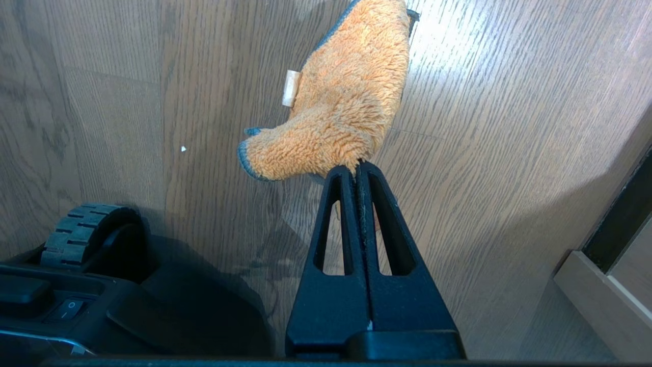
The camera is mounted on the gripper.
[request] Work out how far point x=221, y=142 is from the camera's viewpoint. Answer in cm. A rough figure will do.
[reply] 45
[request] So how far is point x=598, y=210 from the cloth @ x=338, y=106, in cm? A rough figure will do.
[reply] 50
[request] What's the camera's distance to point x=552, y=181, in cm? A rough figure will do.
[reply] 45
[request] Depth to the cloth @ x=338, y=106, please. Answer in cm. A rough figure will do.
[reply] 15
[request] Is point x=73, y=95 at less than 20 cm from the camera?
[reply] Nope.
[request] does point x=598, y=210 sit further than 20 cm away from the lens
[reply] Yep.
